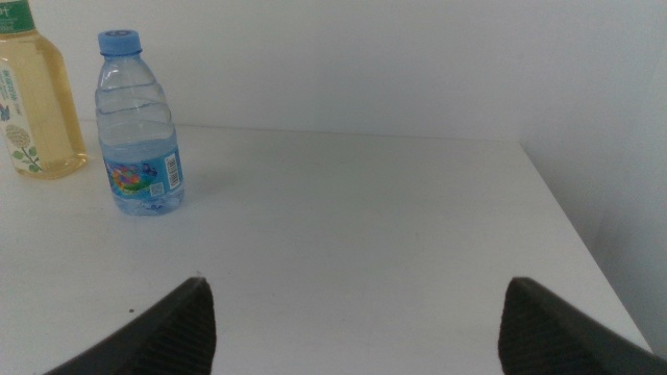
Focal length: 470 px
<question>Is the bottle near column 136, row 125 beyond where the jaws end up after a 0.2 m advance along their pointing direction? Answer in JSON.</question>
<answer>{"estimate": true}</answer>
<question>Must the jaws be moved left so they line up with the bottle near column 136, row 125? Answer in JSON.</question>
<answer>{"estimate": true}</answer>
